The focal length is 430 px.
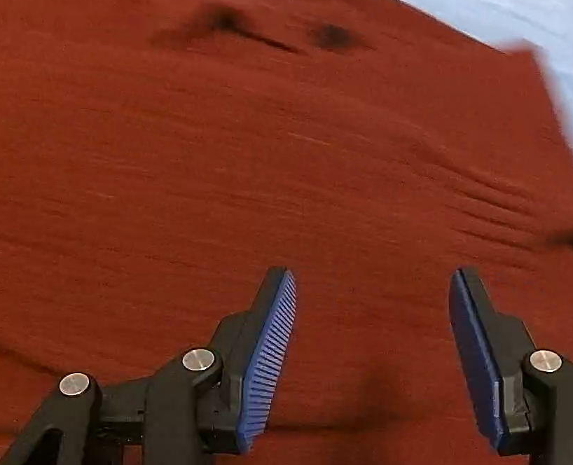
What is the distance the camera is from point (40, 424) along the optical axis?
0.217 feet

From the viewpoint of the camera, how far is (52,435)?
0.07 meters

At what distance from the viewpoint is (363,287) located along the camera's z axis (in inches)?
8.30

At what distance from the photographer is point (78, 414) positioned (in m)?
0.07

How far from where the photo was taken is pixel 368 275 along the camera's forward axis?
8.44 inches

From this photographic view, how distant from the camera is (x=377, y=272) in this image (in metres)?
0.22

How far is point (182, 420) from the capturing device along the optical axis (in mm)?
70

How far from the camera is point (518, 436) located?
0.06 meters
